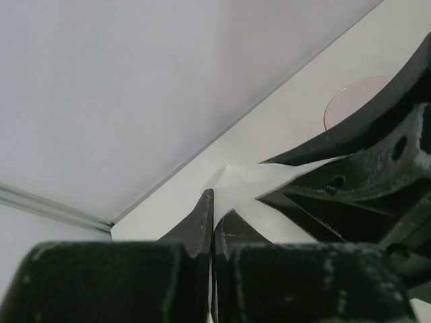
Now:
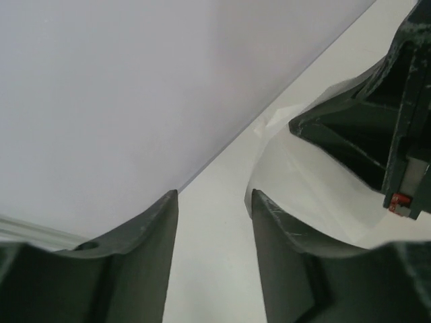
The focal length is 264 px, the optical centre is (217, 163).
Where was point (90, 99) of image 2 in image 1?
[93, 68]
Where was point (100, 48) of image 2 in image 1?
[107, 13]
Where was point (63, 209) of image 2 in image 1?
[59, 180]
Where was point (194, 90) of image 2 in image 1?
[202, 67]
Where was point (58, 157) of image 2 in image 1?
[56, 125]
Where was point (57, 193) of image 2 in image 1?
[54, 163]
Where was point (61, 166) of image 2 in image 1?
[59, 135]
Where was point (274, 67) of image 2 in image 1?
[285, 50]
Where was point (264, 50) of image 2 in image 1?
[278, 30]
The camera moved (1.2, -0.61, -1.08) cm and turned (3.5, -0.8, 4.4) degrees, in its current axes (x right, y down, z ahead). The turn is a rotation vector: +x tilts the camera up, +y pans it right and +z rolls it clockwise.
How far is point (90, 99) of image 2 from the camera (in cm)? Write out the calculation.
Same point in image 1: (93, 68)
Lens distortion: small
With the camera's turn undone = (93, 68) rotated by (-3.5, 0.8, -4.4) degrees = (94, 96)
Shift in x = 94 - 90 = 4 px, too small to triangulate
Estimated depth ≈ 53.2 cm
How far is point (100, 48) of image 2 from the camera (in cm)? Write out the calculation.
Same point in image 1: (107, 13)
Lens distortion: small
With the camera's turn undone = (107, 13) rotated by (-3.5, 0.8, -4.4) degrees = (104, 43)
Shift in y = 43 - 48 = -5 px, too small to triangulate
Estimated depth ≈ 48.7 cm
